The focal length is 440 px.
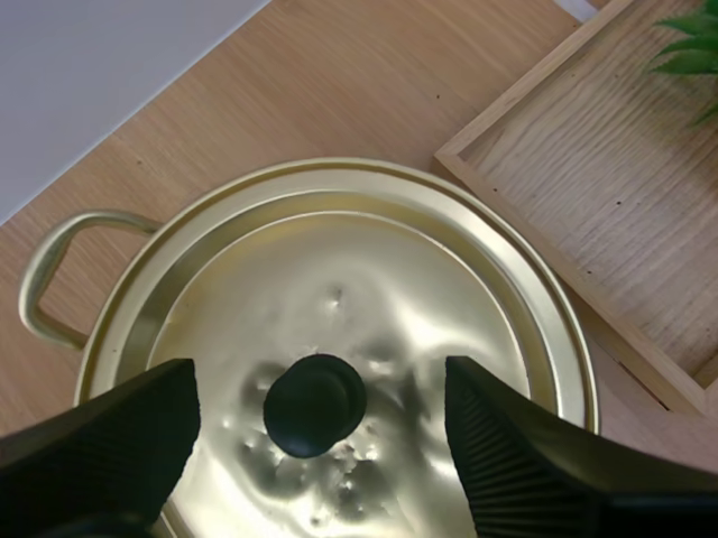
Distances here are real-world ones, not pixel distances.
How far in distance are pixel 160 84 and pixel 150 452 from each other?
22.8cm

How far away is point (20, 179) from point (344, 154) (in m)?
0.185

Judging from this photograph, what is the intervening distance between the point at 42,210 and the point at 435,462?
0.823 ft

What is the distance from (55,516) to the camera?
0.213 feet

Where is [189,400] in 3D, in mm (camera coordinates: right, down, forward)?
(-45, 35, 111)

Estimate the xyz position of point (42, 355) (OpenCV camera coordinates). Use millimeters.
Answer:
(-170, 50, 229)

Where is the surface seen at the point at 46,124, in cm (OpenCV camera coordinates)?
(-18.6, -8.1, 25.4)

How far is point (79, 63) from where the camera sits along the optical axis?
10.36 inches

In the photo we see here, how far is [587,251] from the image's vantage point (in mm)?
208

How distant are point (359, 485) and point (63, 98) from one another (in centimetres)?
27.4

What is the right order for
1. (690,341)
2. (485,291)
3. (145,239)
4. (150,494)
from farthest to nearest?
(145,239) → (690,341) → (485,291) → (150,494)

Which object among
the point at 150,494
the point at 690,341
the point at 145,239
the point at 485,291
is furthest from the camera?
the point at 145,239

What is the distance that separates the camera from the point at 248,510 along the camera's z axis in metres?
0.137

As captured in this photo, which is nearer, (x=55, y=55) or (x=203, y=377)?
(x=203, y=377)

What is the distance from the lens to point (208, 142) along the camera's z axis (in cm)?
24.6

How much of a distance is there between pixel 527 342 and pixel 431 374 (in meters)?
0.033

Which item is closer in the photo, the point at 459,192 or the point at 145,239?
the point at 459,192

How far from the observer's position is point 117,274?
9.26 inches

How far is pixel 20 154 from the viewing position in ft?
0.819

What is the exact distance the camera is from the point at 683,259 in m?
0.203

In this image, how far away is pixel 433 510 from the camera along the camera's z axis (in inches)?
5.24

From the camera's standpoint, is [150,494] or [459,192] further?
[459,192]

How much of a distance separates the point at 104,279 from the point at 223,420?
13.8 cm
